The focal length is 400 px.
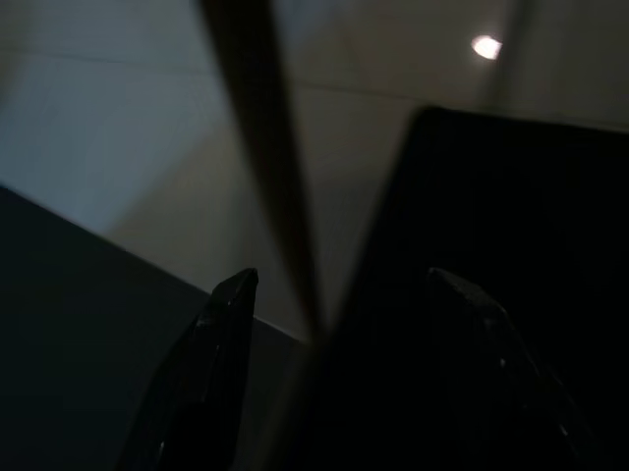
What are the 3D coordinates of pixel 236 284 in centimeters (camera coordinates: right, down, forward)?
(-2.0, 1.2, 9.8)

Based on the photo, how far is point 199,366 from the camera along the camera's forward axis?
2.73 inches

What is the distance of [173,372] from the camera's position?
7.0 centimetres

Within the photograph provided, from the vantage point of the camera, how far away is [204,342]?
0.074m

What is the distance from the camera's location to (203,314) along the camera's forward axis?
0.083 meters

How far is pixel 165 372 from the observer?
71 mm

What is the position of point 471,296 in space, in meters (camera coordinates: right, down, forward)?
(0.034, 0.014, 0.086)

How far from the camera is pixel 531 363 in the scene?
0.227ft

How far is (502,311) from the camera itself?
0.262ft

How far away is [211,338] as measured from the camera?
7.5 centimetres

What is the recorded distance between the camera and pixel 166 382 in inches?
2.71
